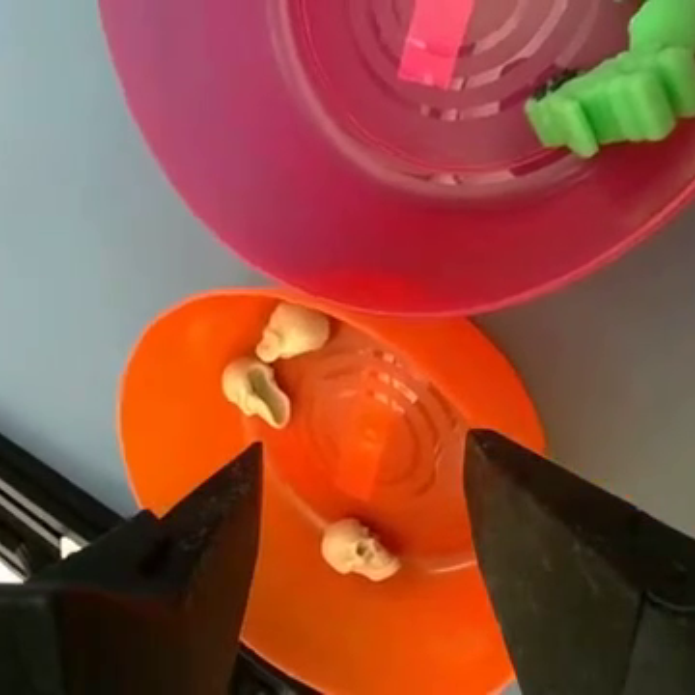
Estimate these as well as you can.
(1) Image question: is the orange bowl at (190, 387) up or down from the pink bowl at (246, 157)?
Solution: Down
(2) Quick check: is the orange bowl at (190, 387) left or right of the hand in the frame?
Solution: Left
(3) quick check: the pink bowl at (246, 157) to the left of gripper? (yes/no)
Solution: Yes
